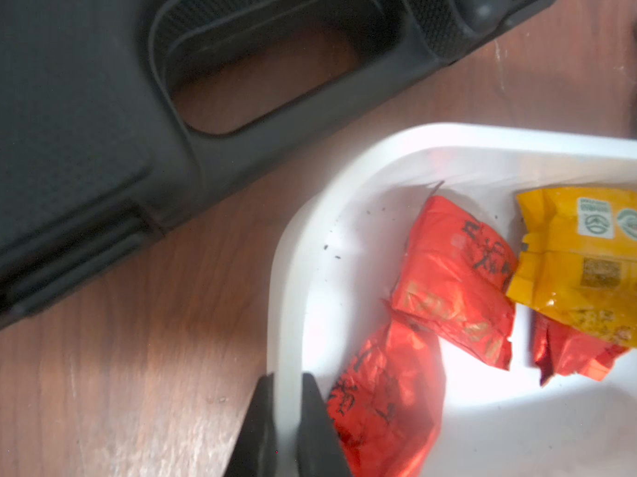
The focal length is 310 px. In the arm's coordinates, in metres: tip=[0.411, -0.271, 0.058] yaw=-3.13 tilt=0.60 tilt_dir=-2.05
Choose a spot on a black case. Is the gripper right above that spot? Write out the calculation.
Black case: at (42, 123)
Spot straight below the gripper: (258, 335)
Gap right in the image ≈ -0.057 m
Gap up in the image ≈ 0.064 m
Image right, in the arm's axes = (cos(yaw), sin(yaw)) = (cos(-3.13), sin(-3.13)) = (-1.000, -0.012)
Image up, in the arm's axes = (-sin(yaw), cos(yaw)) = (0.012, -1.000)
Move = gap right × image right + gap up × image up = -0.057 × (-1.000, -0.012) + 0.064 × (0.012, -1.000) = (0.058, -0.063) m
Goal = tip + move = (0.411, -0.271) + (0.058, -0.063) = (0.469, -0.334) m
Length of the move = √(0.058² + (-0.063)²) = 0.086 m
Lined up (within 0.02 m)? 0.086 ≥ 0.02, so no
